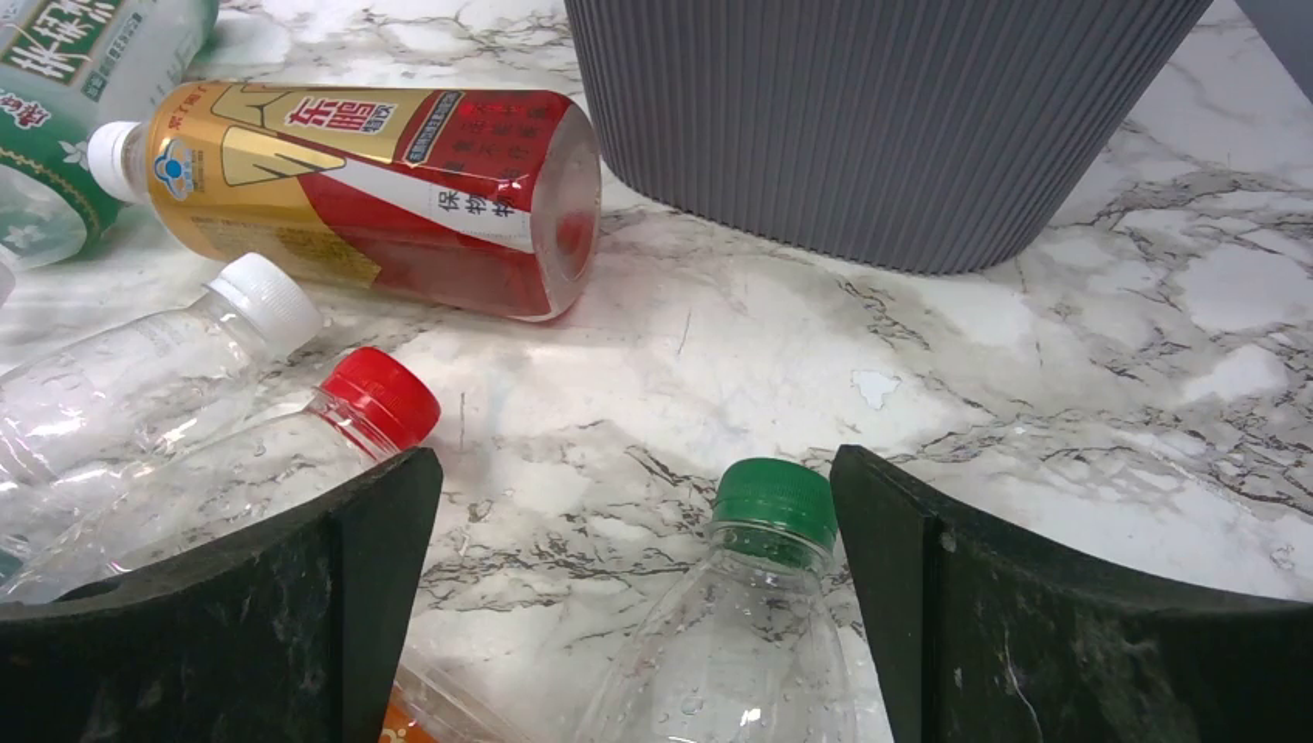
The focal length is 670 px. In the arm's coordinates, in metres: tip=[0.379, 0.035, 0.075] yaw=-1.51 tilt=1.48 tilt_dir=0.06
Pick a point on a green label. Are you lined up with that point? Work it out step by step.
Green label: pixel (93, 62)
Going straight down, the gripper lands at: (646, 555)
Gap right in the image: about -0.215 m
Gap up in the image: about 0.184 m
Image right, in the arm's axes = (cos(yaw), sin(yaw)) = (cos(-1.51), sin(-1.51)) = (0.061, -0.998)
Image up, in the arm's axes = (-sin(yaw), cos(yaw)) = (0.998, 0.061)
Move = gap right * image right + gap up * image up = -0.215 * (0.061, -0.998) + 0.184 * (0.998, 0.061) = (0.171, 0.226) m
New position = tip + move = (0.379, 0.035) + (0.171, 0.226) = (0.550, 0.261) m
Distance to move = sqrt(0.171^2 + 0.226^2) = 0.283 m
Lined up (within 0.02 m)? 0.283 >= 0.02, so no
